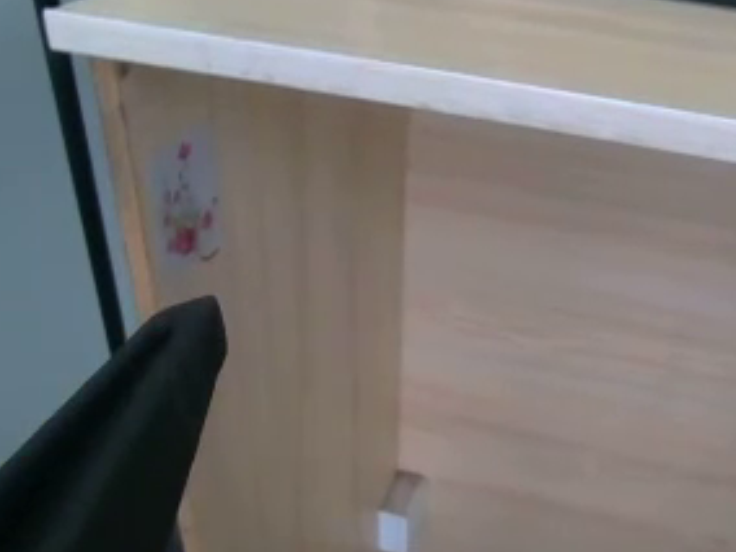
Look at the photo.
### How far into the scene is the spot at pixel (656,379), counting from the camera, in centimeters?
approx. 88.3 centimeters

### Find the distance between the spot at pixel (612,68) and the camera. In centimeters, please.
approx. 39.4 centimeters

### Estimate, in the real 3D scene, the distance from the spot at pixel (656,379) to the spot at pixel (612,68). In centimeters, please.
approx. 57.0 centimeters

